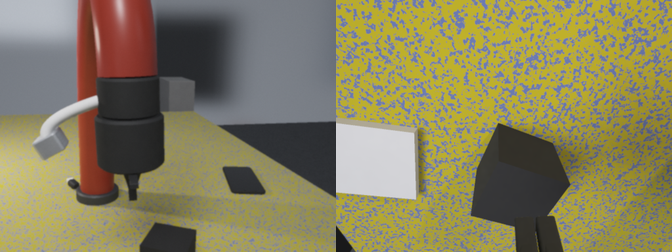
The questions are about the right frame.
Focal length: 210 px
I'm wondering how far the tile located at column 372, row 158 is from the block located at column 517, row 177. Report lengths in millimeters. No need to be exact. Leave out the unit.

150

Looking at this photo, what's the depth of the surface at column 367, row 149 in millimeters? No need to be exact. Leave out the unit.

210

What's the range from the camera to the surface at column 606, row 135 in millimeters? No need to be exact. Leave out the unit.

222

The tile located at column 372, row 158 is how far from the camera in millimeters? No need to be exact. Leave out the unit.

215

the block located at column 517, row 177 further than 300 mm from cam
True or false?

false

